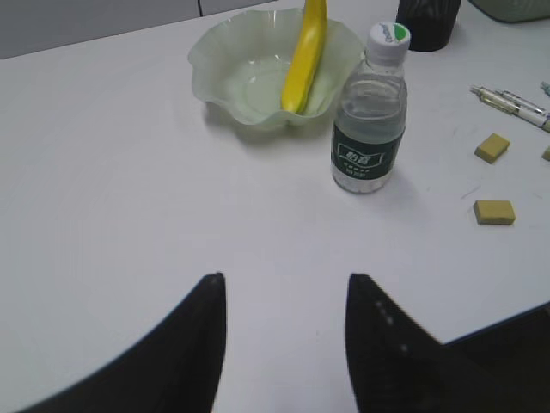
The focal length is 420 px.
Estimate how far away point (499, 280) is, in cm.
37.4
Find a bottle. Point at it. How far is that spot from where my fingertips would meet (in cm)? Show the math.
Where the fingertips would meet: at (284, 315), depth ≈ 12.0 cm
Bottle: at (369, 128), depth ≈ 36.6 cm
Forward = object depth - fingertip depth = 36.6 - 12.0 = 24.6 cm
Right of the fingertips ≈ 7.9 cm
Down from the fingertips ≈ -8.9 cm
Distance = √(forward² + right² + down²) = √(24.6² + 7.9² + (-8.9)²) = 27.3 cm
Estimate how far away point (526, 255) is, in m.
0.388
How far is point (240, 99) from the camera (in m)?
0.535
